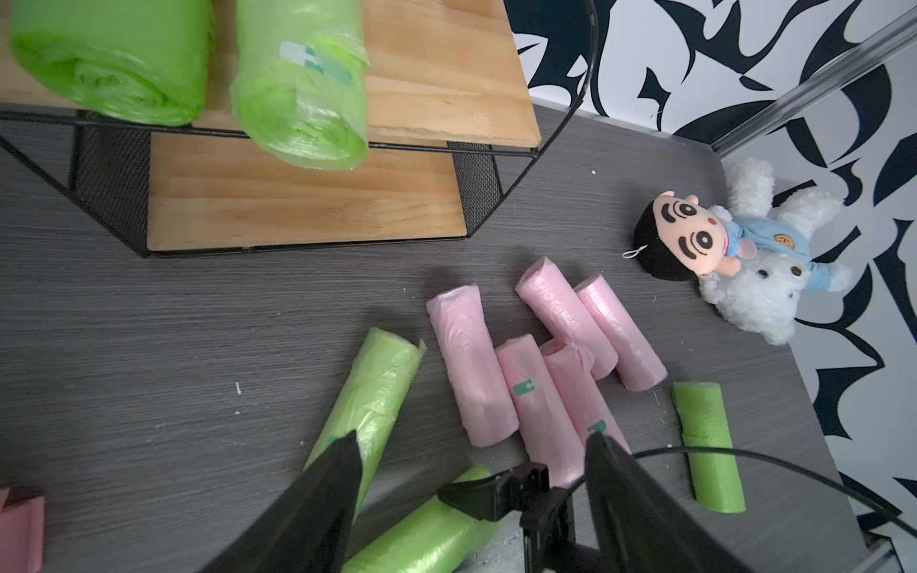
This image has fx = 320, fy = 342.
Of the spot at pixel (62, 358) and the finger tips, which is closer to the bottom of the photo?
the finger tips
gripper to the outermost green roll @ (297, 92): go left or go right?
left
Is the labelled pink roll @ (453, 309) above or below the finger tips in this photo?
above
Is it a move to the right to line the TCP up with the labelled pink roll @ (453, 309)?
no
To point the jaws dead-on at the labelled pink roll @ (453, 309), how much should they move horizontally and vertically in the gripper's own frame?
left: 0.012 m, down: 0.076 m
